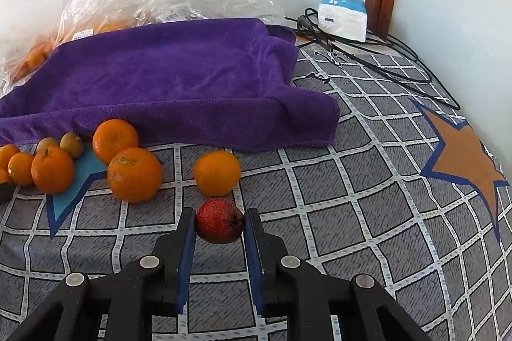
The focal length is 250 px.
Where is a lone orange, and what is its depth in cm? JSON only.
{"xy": [217, 172], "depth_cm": 16.4}
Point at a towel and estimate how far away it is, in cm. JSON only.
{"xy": [167, 80], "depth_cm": 27.2}
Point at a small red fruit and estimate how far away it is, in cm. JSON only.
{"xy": [219, 225], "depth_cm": 10.6}
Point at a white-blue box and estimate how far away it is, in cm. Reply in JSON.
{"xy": [342, 16], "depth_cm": 33.1}
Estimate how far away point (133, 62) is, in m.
0.313
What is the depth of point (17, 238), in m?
0.147
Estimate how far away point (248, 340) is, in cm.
10.5
